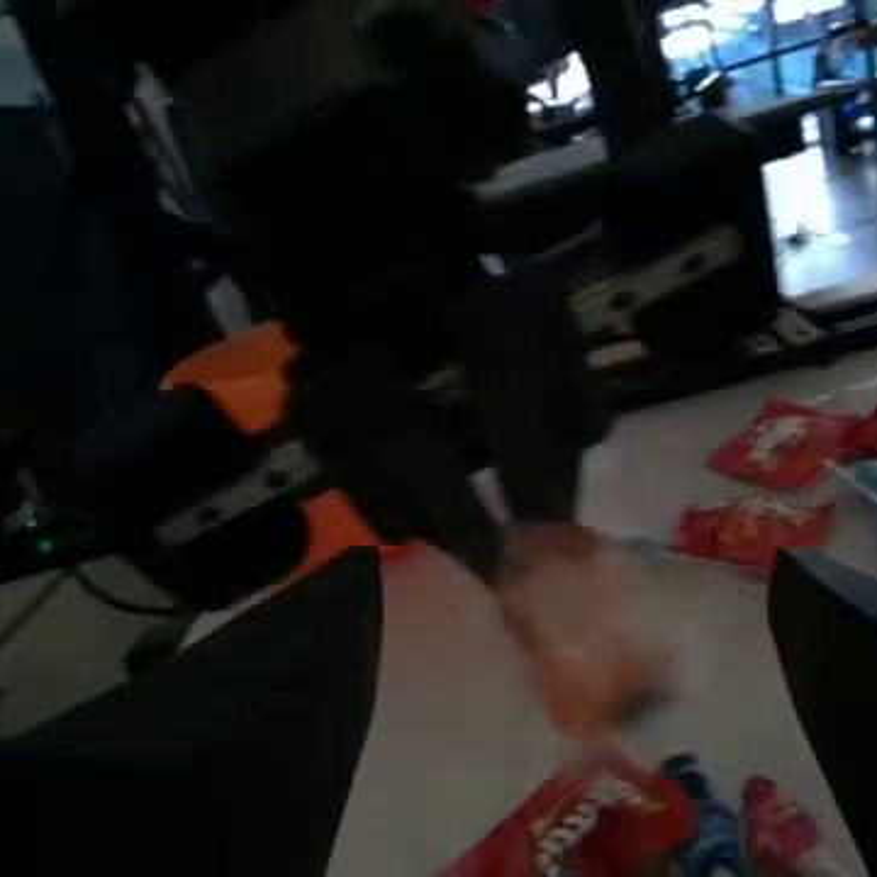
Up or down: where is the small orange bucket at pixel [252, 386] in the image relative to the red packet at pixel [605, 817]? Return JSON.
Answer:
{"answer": "up"}
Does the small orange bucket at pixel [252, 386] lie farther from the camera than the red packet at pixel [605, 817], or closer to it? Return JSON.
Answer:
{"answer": "farther"}
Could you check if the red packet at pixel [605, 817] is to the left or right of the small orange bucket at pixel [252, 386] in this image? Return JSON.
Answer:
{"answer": "right"}
